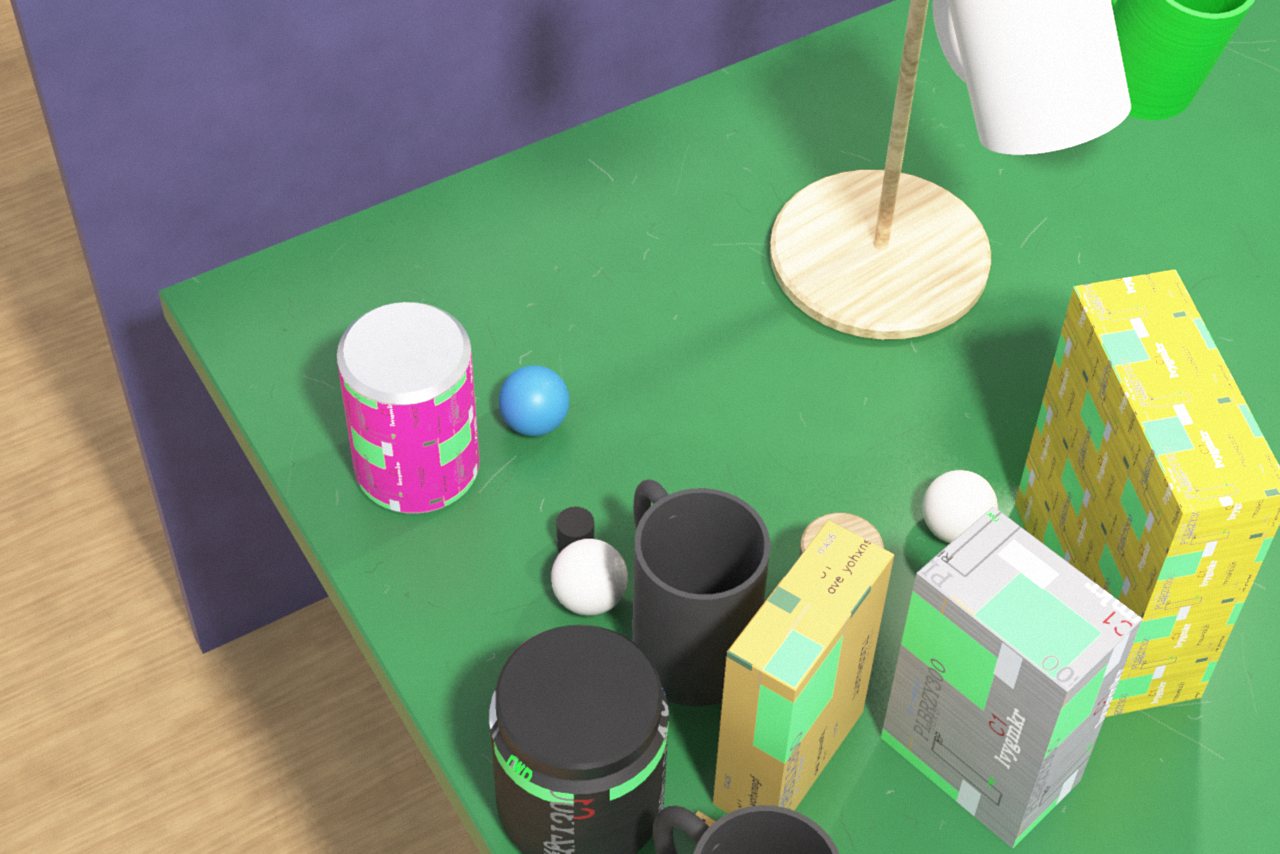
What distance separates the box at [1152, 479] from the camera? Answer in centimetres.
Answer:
roughly 100.0 cm
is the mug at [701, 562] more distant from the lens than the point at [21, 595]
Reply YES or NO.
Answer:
NO
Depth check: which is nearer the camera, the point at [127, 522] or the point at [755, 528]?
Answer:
the point at [755, 528]
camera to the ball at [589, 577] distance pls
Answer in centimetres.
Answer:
roughly 112.6 cm
